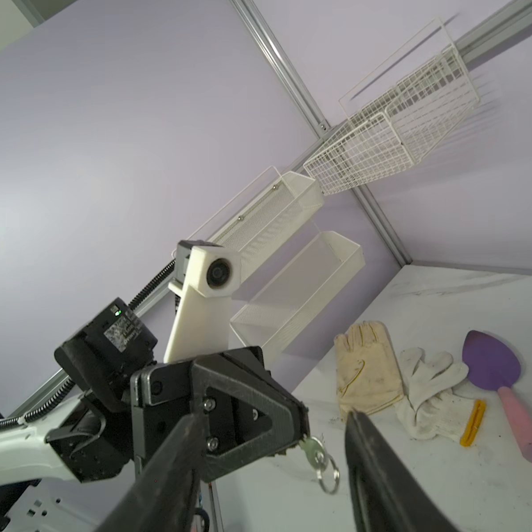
In the wrist camera view, aligning the jaws with the small silver key seen at [311, 448] takes a move of 21 mm right and 55 mm down.
The small silver key seen at [311, 448] lies ahead of the gripper tips, along the gripper axis, by 28 mm.
